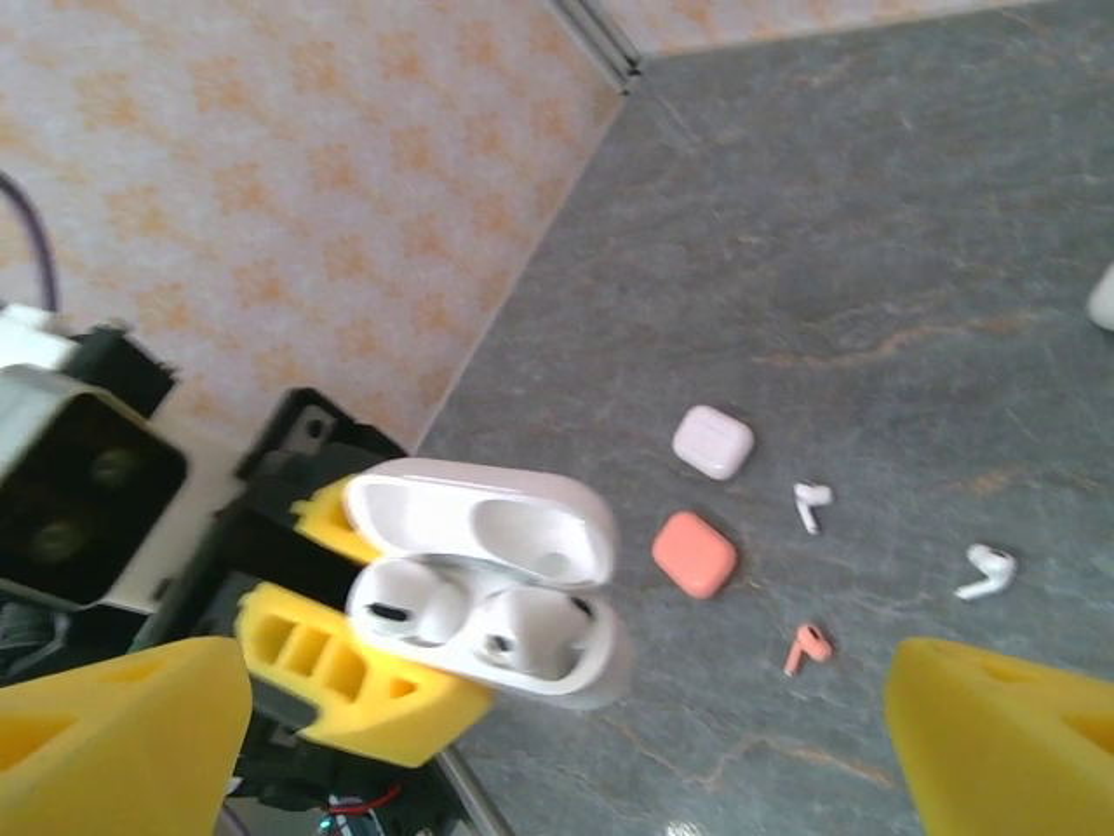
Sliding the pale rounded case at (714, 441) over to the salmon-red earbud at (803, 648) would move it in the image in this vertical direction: down.
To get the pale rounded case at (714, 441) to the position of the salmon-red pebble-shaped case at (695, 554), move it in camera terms 19 millimetres left, 75 millimetres down and 26 millimetres back.
